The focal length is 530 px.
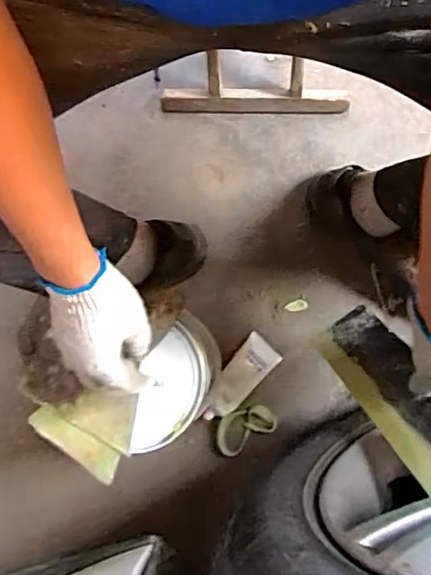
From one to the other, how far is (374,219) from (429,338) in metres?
0.211

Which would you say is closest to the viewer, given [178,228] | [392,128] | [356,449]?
[356,449]

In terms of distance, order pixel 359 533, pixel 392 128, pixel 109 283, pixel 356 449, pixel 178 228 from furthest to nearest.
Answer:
pixel 392 128
pixel 178 228
pixel 356 449
pixel 109 283
pixel 359 533

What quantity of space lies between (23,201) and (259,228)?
0.442m

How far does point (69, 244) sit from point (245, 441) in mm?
456

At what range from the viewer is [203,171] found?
78.9 cm

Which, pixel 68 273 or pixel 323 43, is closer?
pixel 323 43

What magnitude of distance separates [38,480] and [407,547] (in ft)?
1.814

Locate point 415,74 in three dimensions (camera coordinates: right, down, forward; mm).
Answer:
(168, -179, 410)

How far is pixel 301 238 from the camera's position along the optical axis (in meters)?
0.771

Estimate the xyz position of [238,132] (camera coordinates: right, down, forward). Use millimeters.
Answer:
(35, -238, 779)

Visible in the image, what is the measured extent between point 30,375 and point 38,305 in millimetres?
139

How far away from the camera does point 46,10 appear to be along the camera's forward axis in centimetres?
38.6

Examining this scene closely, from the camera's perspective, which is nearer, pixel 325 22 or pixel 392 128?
pixel 325 22

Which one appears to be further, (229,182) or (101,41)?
(229,182)

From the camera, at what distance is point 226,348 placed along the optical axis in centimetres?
77.2

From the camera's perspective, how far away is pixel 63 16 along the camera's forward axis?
15.41 inches

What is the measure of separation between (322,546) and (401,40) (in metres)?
0.370

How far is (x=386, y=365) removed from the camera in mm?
647

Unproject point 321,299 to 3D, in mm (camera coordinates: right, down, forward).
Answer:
(152, 13, 766)

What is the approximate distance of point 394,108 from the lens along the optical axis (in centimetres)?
76.5

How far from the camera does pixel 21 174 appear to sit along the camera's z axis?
0.382m

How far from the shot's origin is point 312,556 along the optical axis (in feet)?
1.281
